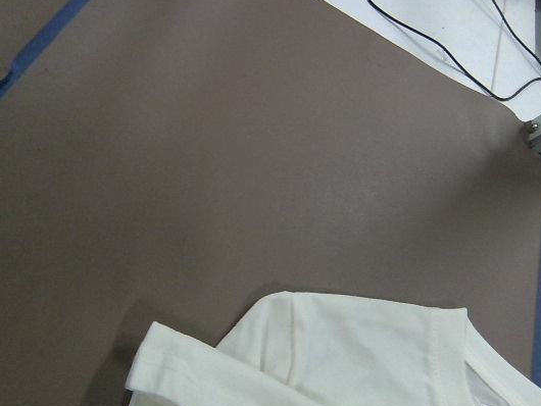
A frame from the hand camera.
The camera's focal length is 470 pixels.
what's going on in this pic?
a white piece of fabric with visible seams, likely a garment, lies at the bottom of a brown surface with blue strips along its edges, with a thin black cable over a white area at the top right.
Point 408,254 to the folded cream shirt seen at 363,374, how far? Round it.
Point 408,254 and the folded cream shirt seen at 363,374 sit about 9 cm from each other.
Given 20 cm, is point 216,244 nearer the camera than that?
No.
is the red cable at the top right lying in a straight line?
the cable there is actually black, not red, and it curves rather than lying straight.
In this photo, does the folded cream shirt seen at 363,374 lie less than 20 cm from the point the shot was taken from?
No.
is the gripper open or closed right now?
can't tell, since the gripper's jaws aren't clearly visible in this photo.
